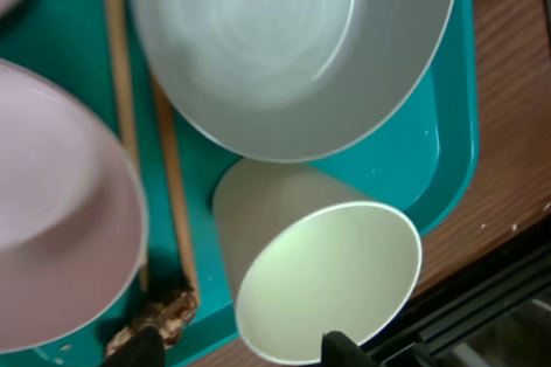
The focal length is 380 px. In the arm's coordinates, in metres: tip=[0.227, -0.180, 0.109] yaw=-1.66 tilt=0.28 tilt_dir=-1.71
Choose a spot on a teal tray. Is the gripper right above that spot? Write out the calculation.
Teal tray: pixel (410, 165)
Going straight down, the gripper lands at: (180, 180)
Gap right in the picture ≈ 0.142 m
Gap up in the picture ≈ -0.006 m, after correcting for the viewing angle (in raw pixels, the point is above the landing spot)
Picture right, in the arm's axes = (cos(yaw), sin(yaw)) = (cos(-1.66), sin(-1.66)) = (-0.089, -0.996)
Picture up, in the arm's axes = (-sin(yaw), cos(yaw)) = (0.996, -0.089)
Move = gap right * picture right + gap up * picture up = 0.142 * (-0.089, -0.996) + (-0.006) * (0.996, -0.089) = (-0.019, -0.141) m
New position = tip + move = (0.227, -0.180) + (-0.019, -0.141) = (0.208, -0.321) m
Distance to move = sqrt((-0.019)^2 + (-0.141)^2) = 0.142 m
Lined up (within 0.02 m)? 0.142 >= 0.02, so no
